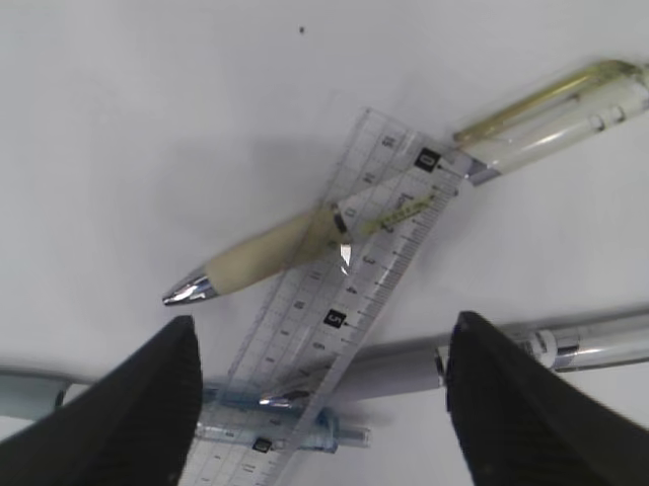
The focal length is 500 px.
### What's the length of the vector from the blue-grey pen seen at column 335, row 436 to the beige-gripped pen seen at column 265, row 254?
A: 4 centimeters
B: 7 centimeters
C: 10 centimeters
B

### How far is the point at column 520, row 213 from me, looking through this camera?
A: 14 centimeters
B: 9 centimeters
A

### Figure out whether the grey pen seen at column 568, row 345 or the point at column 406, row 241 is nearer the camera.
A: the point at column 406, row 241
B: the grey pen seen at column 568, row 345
A

